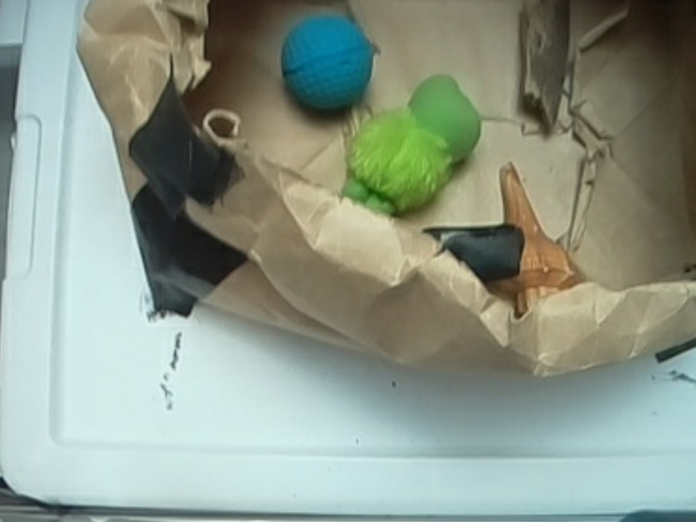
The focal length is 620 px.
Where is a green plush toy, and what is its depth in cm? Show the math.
Pixel: (406, 153)
Endpoints: (378, 116), (444, 183)
Apparent size = √((444 - 378)² + (183 - 116)²) = 94 px
True size ≈ 4.1 cm
Depth = focal length × true size / apparent size = 620 × 4.1 / 94 = 27.0 cm
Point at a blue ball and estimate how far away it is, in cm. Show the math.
Pixel: (327, 51)
Endpoints: (327, 15), (327, 109)
Apparent size = 109 - 15 = 94 px
True size ≈ 4.0 cm
Depth = focal length × true size / apparent size = 620 × 4.0 / 94 = 26.4 cm
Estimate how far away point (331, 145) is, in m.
0.297
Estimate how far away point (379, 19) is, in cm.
30.4
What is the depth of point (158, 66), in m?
0.182
